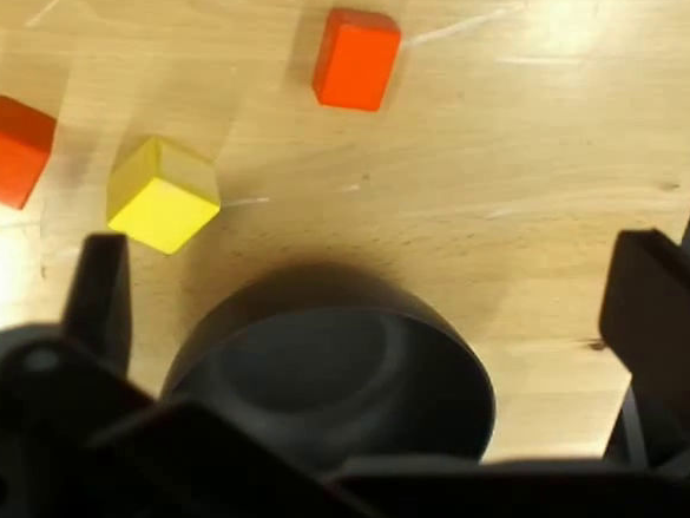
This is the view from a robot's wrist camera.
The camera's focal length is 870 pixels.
pixel (381, 47) depth estimate (metres): 0.36
the table seen at (536, 161) depth (metres): 0.44
the orange block seen at (357, 61) camera range (metres): 0.36
depth at pixel (579, 216) (metres): 0.46
pixel (181, 1) camera distance (metres): 0.36
closer: pixel (578, 294) or pixel (421, 110): pixel (421, 110)
pixel (454, 257) distance from lens (metres): 0.46
pixel (15, 320) range from camera (metres): 0.43
